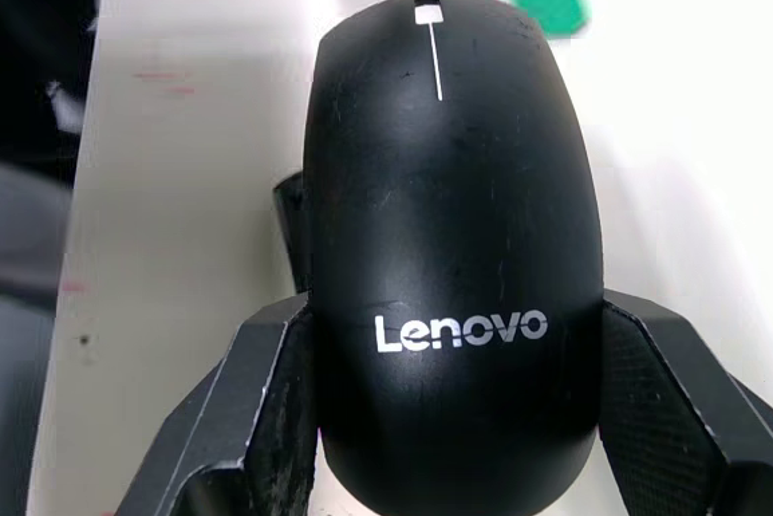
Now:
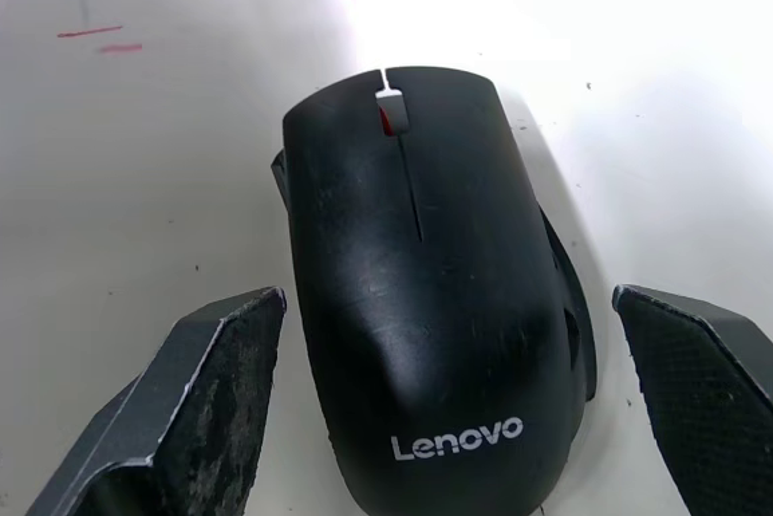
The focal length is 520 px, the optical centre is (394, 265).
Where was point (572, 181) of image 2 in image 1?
hidden
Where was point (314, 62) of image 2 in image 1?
[298, 123]
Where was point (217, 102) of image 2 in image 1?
[232, 141]
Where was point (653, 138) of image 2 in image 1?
hidden
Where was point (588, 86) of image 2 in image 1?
hidden
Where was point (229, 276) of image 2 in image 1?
[226, 254]
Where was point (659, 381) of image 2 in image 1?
on the gripper
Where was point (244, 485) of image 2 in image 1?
on the gripper
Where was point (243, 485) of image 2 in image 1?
on the gripper
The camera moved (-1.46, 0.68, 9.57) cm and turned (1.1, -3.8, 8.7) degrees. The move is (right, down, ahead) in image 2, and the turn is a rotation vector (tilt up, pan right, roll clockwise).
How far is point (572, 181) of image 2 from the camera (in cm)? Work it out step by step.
Same point in image 1: hidden, so can't triangulate
Depth by eye ≈ 14.6 cm
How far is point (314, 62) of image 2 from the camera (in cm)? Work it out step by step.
Same point in image 1: (298, 123)
Lens distortion: small
With the camera's turn undone = (298, 123) rotated by (-1.1, 3.8, -8.7) degrees = (314, 148)
Disparity in y = 148 − 62 = 86 px
Pixels from centre = 148 − 265 = -117 px
Depth = (focal length × move down − pixels from centre × move ahead) ÷ disparity = (520 × 0.68 − (-117) × 9.57) ÷ 86 = (353.6 − (-1119.69)) ÷ 86 = 1473.29 ÷ 86 = 17.1 cm
